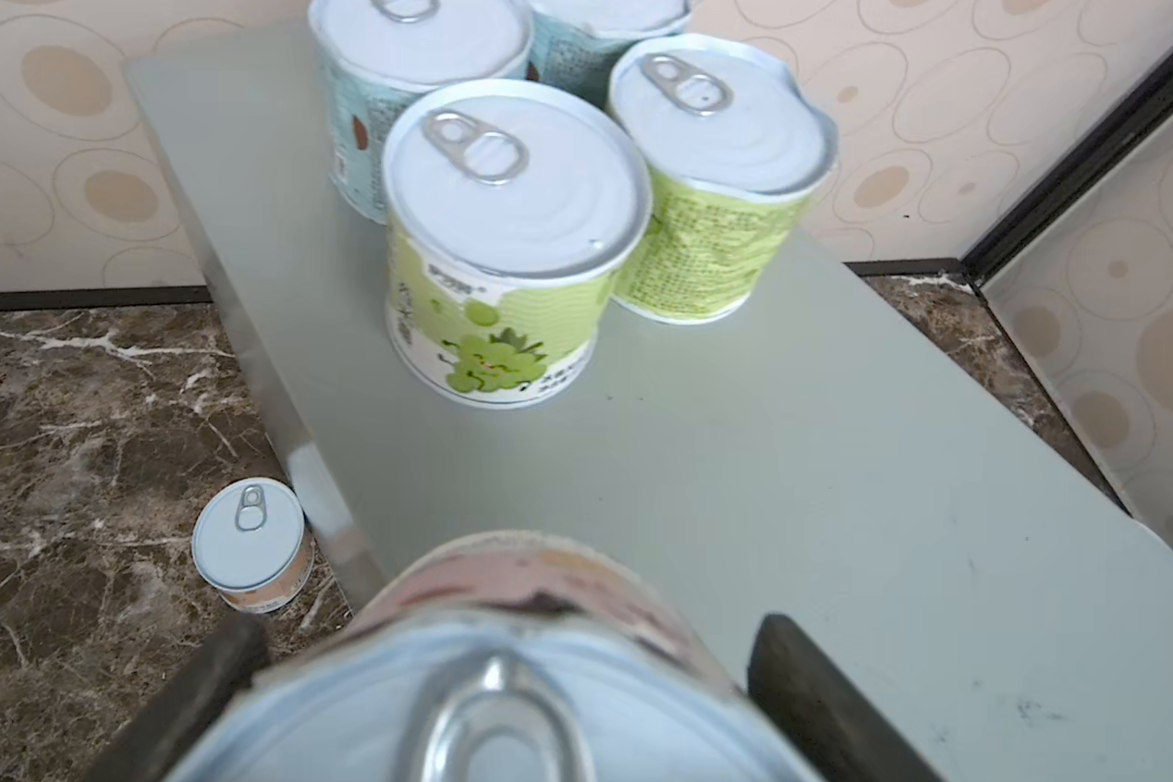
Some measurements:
**Could you tell me whether the tin lid seen at x=517, y=182 would fit into a gap 2 inches wide? Write 1 for yes and 0 for no.**
0

**What is the distance between the tin lid seen at x=517, y=182 and the teal tin seen at x=418, y=20, measured point to point?**
3.0 inches.

**Could you check which is nearer to the camera, the tin lid seen at x=517, y=182 or the teal tin seen at x=418, y=20?**
The tin lid.

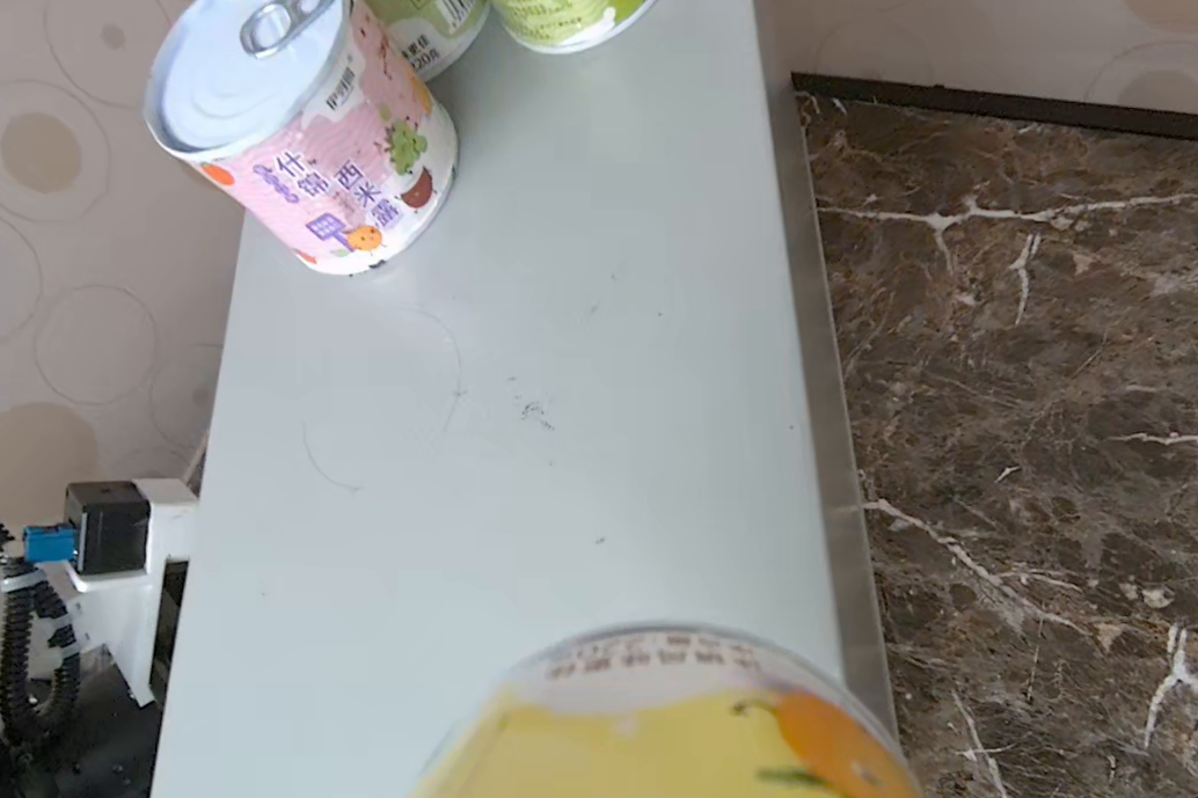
**Could you tell me whether the pink can seen at x=290, y=105 would fit into a gap 2 inches wide? Write 1 for yes and 0 for no.**
0

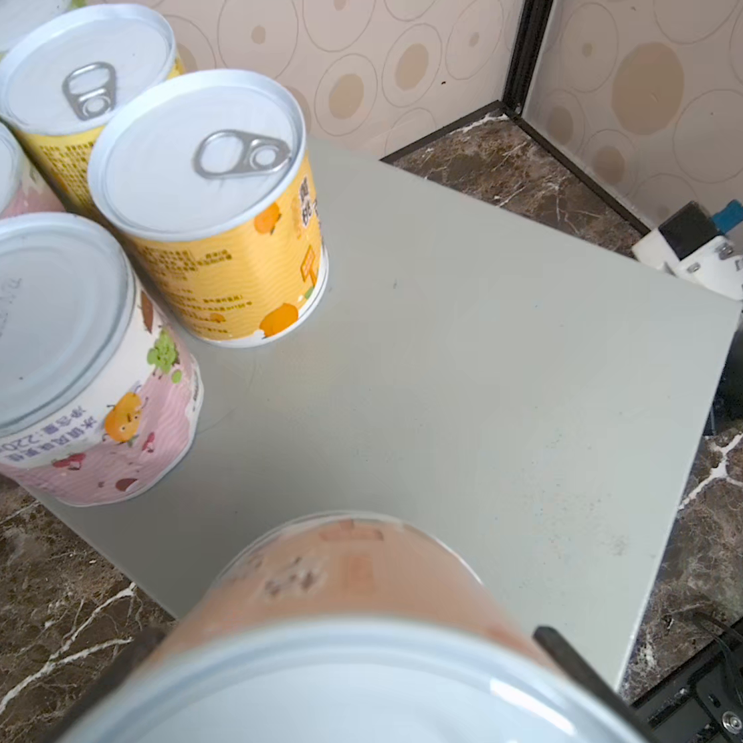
**Could you tell me whether the tin seen at x=200, y=179 would fit into a gap 2 inches wide? Write 1 for yes and 0 for no.**
0

